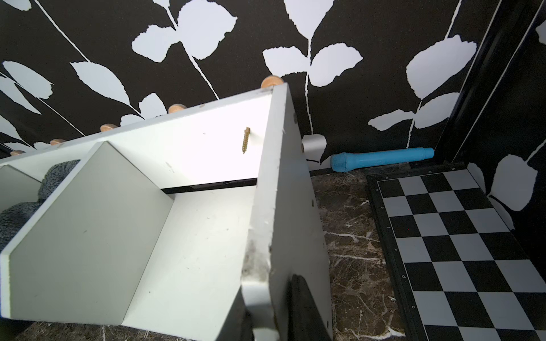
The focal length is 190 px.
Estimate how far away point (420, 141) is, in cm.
45.7
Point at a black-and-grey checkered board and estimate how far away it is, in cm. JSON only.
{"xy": [458, 236], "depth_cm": 31.7}
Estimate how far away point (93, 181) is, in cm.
17.9
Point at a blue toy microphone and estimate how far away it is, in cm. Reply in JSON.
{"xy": [381, 158], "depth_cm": 47.4}
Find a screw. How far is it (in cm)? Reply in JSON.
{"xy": [245, 140], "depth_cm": 15.7}
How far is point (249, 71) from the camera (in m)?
0.37
